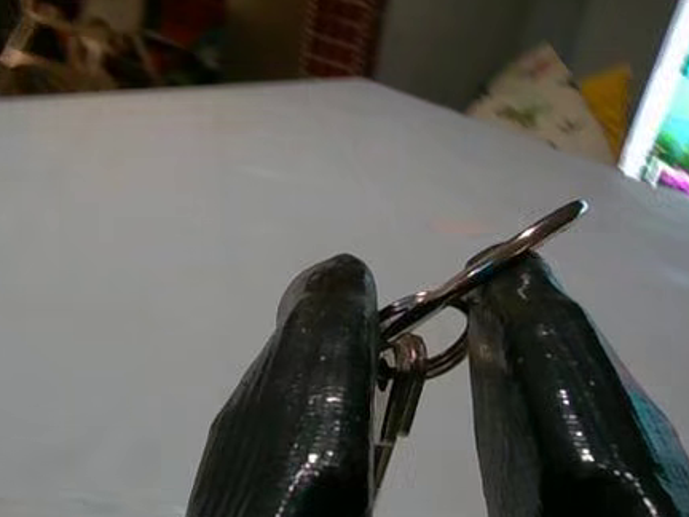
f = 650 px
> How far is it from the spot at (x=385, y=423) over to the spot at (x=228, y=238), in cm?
Close to 29.9 centimeters.
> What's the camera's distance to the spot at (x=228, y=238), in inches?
The depth is 15.1 inches.
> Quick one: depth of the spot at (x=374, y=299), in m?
0.087 meters.
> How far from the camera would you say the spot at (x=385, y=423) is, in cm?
9.6 centimeters or so.
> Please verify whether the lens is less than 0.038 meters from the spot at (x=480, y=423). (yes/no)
no
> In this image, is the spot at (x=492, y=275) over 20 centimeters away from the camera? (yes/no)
no
